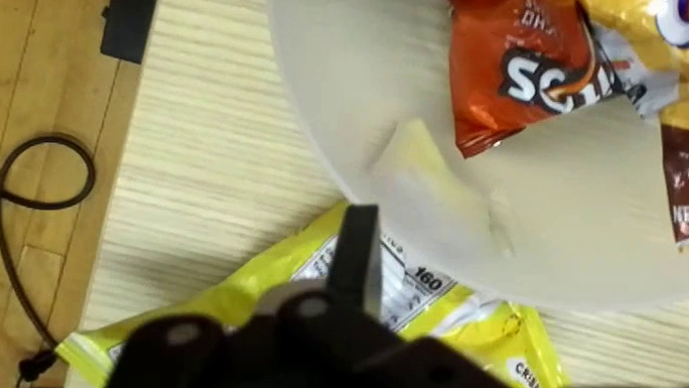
Using depth, how far is the yellow chip bag @ 514,347 from the frosted white bowl @ 574,233? -> It's about 52 mm.
Judging by depth only, is the frosted white bowl @ 574,233 nearer to the viewer than the surface at 19,313? -> yes
hey which is further back, the surface at 50,379 or the yellow chip bag @ 514,347 -> The surface at 50,379 lies farther out.
At what distance from the camera does the surface at 478,0 appear? -> Somewhere near 240 mm.
Out of the surface at 418,82 and the surface at 0,341, which one is the farther away? -> The surface at 0,341, by depth.
From the camera's point of view, which is nearer: the surface at 538,43 or the surface at 534,369? -> Looks like the surface at 538,43.
